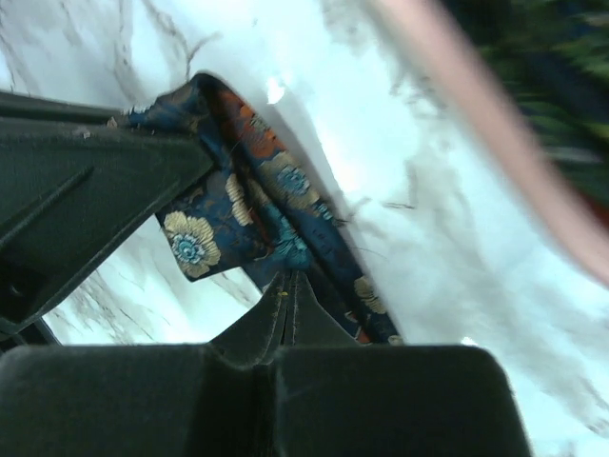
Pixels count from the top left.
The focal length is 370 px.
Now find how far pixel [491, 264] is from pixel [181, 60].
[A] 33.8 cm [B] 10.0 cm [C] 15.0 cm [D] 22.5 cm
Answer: [C] 15.0 cm
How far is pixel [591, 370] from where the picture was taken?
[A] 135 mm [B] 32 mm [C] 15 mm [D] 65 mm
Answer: [A] 135 mm
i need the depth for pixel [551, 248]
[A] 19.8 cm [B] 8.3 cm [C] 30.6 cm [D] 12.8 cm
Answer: [D] 12.8 cm
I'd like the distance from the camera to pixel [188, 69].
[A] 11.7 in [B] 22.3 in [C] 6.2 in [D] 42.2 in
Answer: [C] 6.2 in
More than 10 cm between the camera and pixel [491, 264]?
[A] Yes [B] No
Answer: [A] Yes
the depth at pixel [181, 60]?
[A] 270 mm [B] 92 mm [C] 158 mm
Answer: [C] 158 mm
